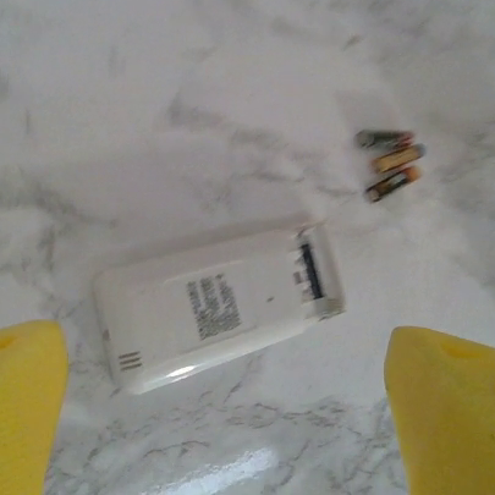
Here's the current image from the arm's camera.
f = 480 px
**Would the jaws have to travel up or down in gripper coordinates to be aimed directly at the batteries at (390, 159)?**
It's down in the gripper's frame.

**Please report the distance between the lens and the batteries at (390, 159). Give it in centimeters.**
30cm, roughly.

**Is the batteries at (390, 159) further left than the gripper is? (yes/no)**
No

